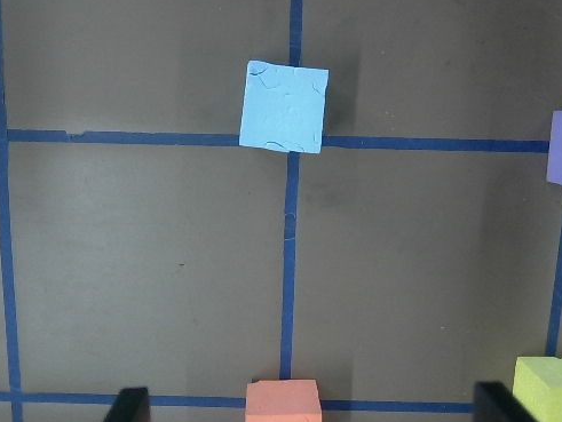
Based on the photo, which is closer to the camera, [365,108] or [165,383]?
[365,108]

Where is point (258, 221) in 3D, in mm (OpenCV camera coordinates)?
(-20, 9, 456)

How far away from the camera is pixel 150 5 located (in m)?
0.422

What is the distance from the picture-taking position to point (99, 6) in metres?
0.422

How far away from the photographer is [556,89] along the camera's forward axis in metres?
0.439

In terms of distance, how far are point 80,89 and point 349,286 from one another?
282 millimetres

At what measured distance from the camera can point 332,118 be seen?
1.447 ft

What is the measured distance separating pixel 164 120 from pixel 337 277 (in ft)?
0.654

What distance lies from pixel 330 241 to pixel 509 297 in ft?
0.545

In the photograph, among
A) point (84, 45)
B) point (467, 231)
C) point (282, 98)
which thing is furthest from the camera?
point (467, 231)

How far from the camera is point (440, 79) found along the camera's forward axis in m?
0.437

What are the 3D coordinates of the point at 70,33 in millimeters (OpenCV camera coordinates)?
(-170, -144, 425)

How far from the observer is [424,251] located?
0.463 m

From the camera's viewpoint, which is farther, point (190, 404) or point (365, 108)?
point (190, 404)

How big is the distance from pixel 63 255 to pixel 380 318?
0.283 meters

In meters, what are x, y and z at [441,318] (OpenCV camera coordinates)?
(0.141, 0.095, 0.475)

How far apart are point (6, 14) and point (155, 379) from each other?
0.335m

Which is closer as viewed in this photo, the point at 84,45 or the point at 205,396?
the point at 84,45

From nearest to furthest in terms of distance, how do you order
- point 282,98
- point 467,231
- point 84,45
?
point 282,98
point 84,45
point 467,231

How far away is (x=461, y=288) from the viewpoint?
1.542 ft

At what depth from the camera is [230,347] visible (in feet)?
1.565

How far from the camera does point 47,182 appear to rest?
0.447 metres

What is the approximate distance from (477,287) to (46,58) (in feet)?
1.354
